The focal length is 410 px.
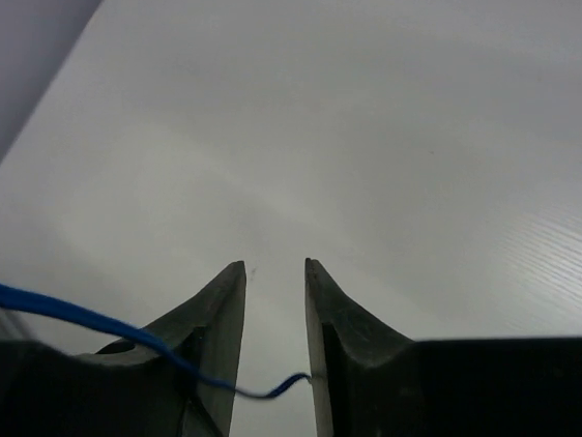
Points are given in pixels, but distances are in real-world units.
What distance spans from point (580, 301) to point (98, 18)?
0.628 m

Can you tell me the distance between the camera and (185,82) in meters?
0.446

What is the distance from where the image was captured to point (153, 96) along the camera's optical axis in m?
0.460

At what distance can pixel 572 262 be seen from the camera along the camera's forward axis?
256 mm

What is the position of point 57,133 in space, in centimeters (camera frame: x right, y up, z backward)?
(-29.7, 10.9, -51.4)

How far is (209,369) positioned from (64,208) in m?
0.457

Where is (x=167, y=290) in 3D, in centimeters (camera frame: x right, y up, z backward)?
(-11.4, -6.6, -37.5)

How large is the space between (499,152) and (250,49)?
265 mm

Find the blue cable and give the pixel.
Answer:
(111, 323)

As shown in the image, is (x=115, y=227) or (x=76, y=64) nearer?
(x=115, y=227)

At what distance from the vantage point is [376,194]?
321 millimetres

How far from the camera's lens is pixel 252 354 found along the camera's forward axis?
0.323 meters

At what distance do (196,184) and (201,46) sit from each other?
6.68 inches

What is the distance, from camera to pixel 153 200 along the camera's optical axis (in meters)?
0.414

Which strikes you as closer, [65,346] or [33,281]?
[65,346]

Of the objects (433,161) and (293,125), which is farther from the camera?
(293,125)

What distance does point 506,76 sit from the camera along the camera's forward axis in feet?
1.007

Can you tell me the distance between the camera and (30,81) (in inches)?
23.16
